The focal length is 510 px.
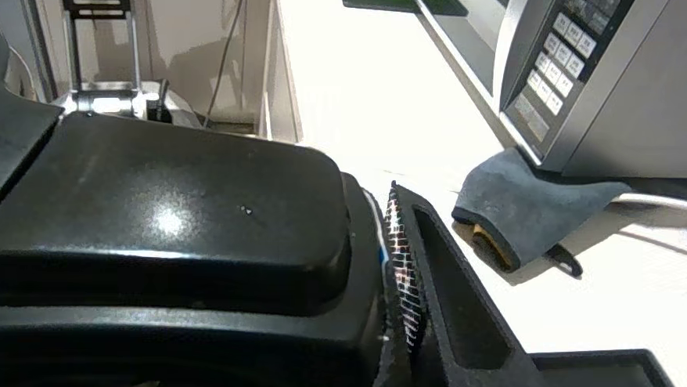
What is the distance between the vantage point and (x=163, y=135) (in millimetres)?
76

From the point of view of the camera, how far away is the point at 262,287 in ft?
0.20

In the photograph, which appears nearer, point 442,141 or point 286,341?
point 286,341

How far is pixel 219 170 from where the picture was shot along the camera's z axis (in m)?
0.07

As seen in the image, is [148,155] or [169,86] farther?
[169,86]

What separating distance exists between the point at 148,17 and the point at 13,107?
156.0 centimetres

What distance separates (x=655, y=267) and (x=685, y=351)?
9.6 centimetres

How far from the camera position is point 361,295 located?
6.7 centimetres

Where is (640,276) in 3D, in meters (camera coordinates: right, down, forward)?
(0.278, 0.080, 0.504)

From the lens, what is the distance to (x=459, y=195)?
1.591ft

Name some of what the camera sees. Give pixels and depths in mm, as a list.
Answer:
- grey cloth (519, 207): 470 mm
- microwave (613, 59): 467 mm
- white worktop (652, 294): 488 mm

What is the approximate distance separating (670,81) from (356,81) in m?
0.34

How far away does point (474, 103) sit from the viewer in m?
0.67

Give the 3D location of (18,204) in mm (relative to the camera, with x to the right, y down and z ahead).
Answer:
(-38, 1, 57)

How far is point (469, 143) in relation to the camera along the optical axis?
1.975 ft

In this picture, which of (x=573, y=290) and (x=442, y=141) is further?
(x=442, y=141)

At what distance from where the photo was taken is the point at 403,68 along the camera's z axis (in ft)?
2.36

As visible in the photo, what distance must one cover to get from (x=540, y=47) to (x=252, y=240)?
0.54 meters
